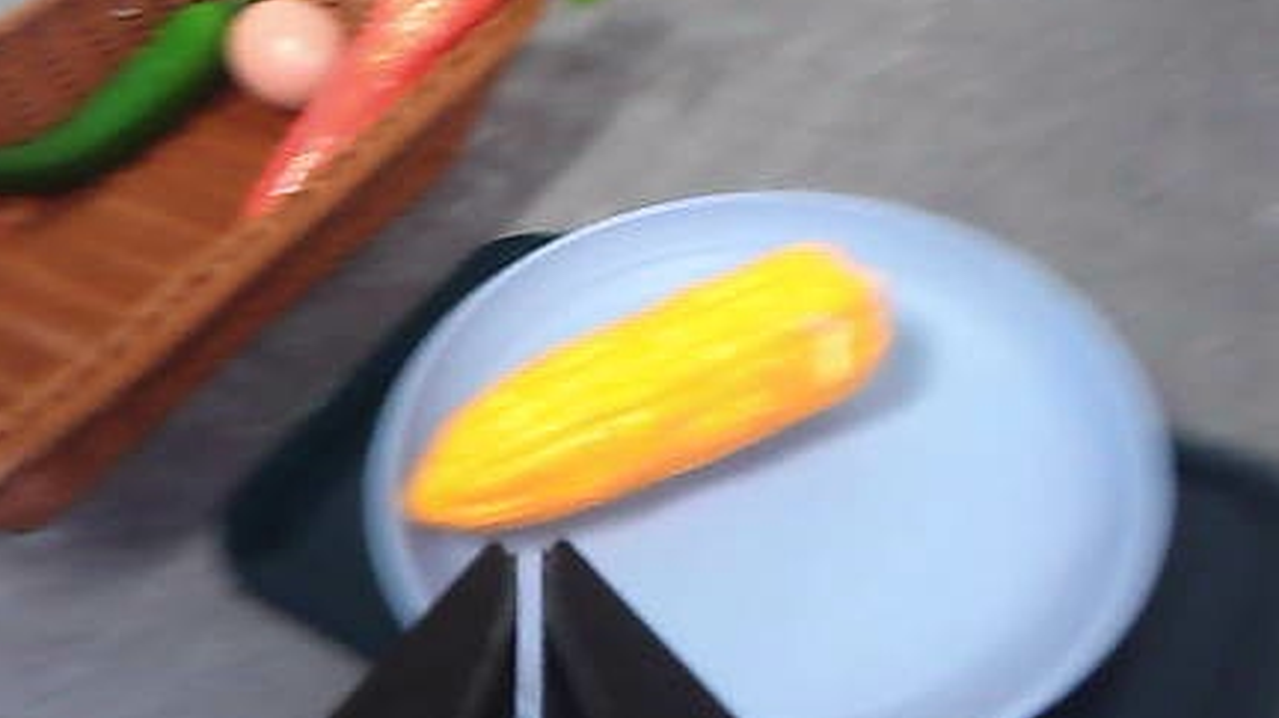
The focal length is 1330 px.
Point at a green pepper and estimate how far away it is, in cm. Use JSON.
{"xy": [173, 69], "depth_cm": 52.8}
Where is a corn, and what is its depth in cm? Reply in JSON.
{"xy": [666, 390], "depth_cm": 34.6}
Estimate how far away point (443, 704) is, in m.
0.088
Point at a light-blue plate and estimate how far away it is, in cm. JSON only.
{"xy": [909, 568], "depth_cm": 34.2}
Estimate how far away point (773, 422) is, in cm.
35.7
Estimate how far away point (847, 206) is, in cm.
41.2
